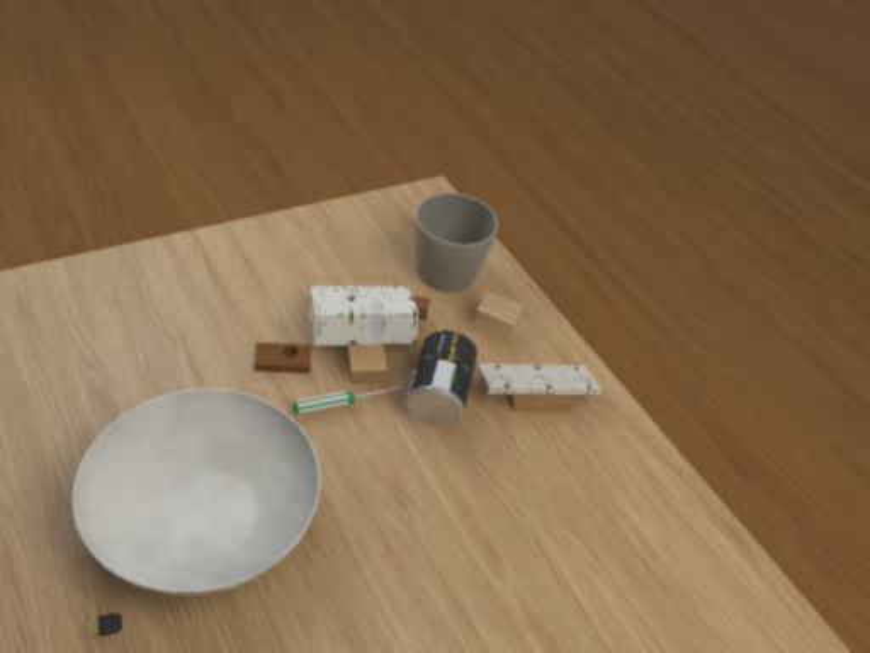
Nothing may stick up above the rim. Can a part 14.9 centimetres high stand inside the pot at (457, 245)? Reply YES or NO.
NO.

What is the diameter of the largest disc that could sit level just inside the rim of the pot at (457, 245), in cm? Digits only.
11.5

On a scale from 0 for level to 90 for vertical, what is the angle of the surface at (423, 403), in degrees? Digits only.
90

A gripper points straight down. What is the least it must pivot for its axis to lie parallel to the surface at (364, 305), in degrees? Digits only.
72

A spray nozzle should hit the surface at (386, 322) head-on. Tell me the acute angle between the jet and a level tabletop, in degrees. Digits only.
21

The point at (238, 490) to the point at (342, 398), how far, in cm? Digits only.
17.5

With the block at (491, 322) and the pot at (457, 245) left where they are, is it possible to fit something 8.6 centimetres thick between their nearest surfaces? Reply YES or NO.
NO.

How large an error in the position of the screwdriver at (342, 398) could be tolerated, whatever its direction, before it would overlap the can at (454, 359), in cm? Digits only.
1.6

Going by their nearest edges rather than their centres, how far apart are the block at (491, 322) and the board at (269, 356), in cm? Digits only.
23.3

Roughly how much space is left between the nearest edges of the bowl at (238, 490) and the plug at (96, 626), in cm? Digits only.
3.9

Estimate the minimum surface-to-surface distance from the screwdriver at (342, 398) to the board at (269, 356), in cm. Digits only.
4.9

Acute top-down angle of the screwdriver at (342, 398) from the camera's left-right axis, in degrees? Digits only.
20

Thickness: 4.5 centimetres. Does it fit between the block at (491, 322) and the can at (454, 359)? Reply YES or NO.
YES.

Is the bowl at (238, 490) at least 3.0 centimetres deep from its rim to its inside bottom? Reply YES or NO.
YES.

